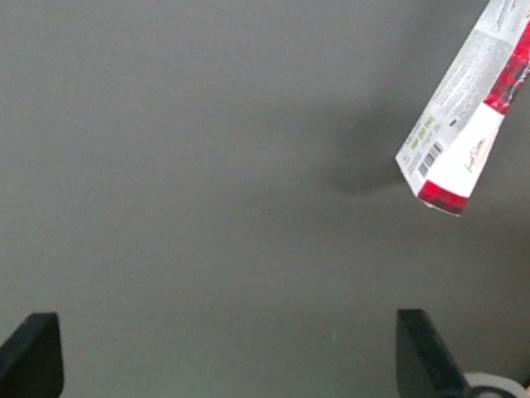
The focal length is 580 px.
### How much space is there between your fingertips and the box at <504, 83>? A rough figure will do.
About 13 inches

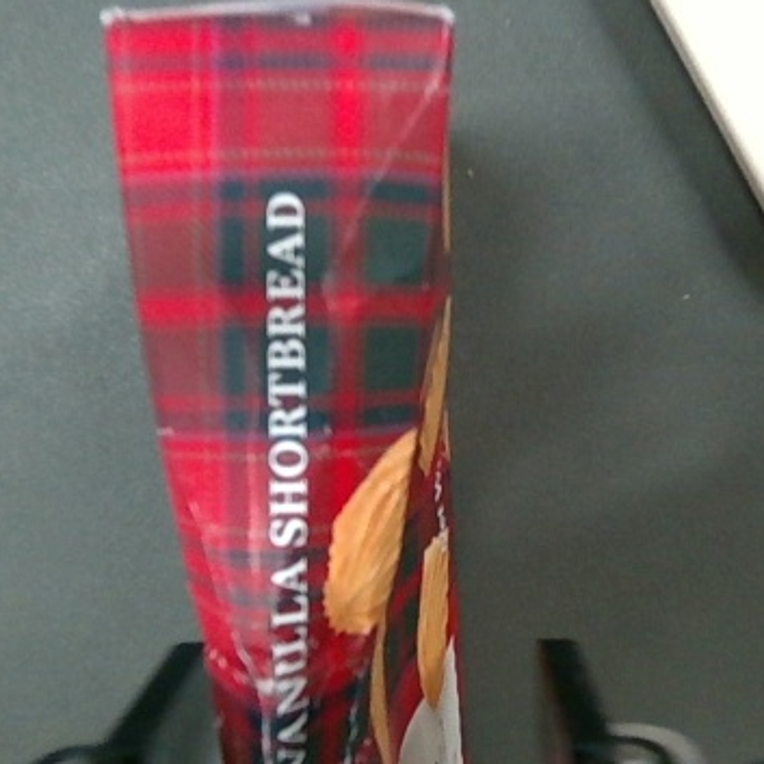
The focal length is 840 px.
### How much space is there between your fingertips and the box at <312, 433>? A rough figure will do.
About 3 inches

